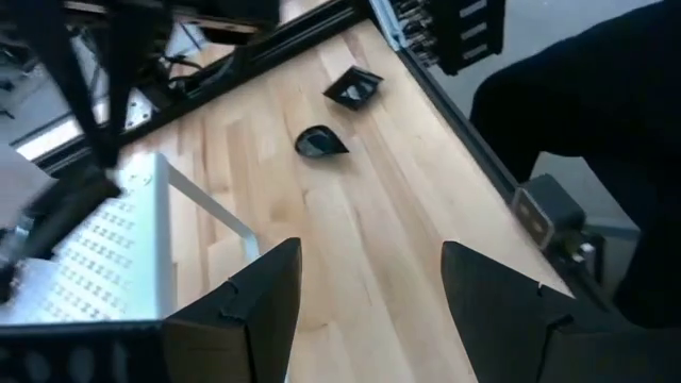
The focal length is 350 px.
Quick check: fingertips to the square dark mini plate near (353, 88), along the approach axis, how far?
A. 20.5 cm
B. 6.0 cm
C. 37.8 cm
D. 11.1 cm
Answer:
C. 37.8 cm
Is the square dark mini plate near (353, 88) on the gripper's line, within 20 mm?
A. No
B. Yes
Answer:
A. No
